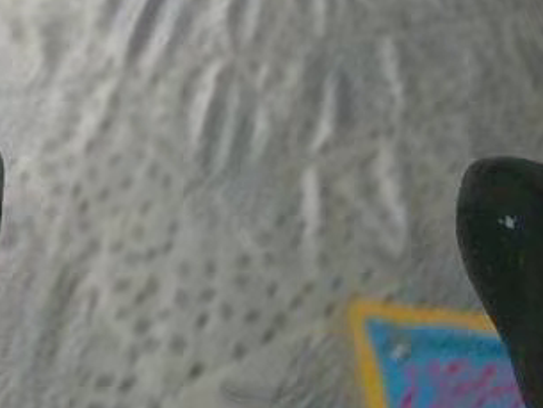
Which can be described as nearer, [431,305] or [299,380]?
[299,380]

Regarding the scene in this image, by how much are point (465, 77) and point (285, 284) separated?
331mm

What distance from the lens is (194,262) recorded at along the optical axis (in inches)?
16.23

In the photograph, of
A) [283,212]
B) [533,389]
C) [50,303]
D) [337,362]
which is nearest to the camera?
[533,389]

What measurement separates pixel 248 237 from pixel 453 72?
12.57 inches

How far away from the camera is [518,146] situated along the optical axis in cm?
63.4

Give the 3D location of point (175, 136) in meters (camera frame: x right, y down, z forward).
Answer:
(-0.062, -0.044, 0.467)

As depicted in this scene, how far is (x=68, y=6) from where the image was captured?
50.1 cm

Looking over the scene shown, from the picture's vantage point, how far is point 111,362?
14.03 inches

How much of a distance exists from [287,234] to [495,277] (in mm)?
359

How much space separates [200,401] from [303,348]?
7.2 cm

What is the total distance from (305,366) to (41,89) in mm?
230

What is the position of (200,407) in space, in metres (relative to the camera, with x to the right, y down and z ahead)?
(-0.035, 0.099, 0.363)

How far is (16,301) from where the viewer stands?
35.3 centimetres

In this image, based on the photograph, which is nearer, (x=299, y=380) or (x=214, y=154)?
(x=299, y=380)

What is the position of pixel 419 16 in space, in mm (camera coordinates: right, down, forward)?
(143, -182, 706)

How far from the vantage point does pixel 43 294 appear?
0.361 m

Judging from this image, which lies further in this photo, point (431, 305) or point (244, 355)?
point (431, 305)

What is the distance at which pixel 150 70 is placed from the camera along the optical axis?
0.495m

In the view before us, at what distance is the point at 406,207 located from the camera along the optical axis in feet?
1.710

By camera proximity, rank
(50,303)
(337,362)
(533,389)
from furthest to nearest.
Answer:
1. (337,362)
2. (50,303)
3. (533,389)

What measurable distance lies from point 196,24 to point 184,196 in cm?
17.5

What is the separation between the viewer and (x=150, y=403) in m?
0.353
